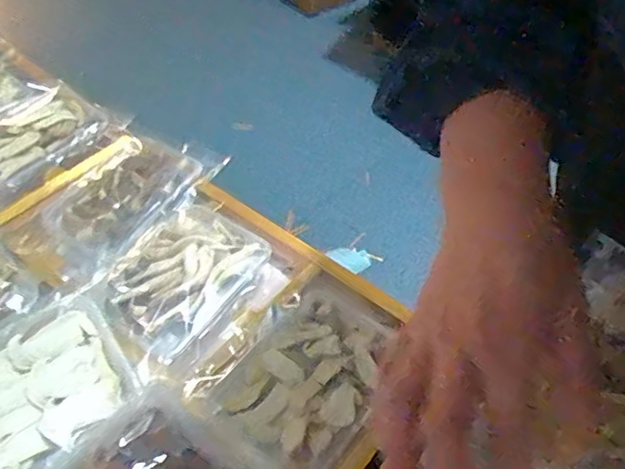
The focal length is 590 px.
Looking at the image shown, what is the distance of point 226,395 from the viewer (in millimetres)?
477

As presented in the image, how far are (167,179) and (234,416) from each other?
287mm

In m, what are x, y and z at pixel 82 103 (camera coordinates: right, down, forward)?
(-0.291, -0.165, 0.741)

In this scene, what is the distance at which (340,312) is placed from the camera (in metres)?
0.532

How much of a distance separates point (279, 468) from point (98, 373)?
0.172m

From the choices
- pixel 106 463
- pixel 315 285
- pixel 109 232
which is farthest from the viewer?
pixel 109 232

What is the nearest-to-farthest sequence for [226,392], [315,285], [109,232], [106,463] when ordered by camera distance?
[106,463]
[226,392]
[315,285]
[109,232]

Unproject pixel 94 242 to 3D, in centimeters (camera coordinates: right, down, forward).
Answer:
(-22.6, 0.8, 60.8)

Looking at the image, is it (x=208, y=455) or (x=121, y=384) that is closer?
(x=208, y=455)

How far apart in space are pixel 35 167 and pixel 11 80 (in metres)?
0.189

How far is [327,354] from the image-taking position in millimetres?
504

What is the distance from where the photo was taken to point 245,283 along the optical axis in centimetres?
56.9

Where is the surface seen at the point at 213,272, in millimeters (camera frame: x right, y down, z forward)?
(-96, 37, 566)

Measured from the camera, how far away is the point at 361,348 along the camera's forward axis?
50.4cm

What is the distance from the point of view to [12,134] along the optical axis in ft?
2.297

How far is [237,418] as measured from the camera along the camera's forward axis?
1.523ft

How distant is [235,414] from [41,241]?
12.09 inches

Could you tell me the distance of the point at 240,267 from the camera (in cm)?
57.7

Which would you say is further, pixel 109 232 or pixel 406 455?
pixel 109 232

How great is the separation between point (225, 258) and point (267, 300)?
6.2 centimetres

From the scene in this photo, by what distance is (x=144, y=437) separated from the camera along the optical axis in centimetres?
43.9

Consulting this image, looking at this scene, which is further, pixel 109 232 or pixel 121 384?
pixel 109 232

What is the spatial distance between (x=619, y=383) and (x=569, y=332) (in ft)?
0.119
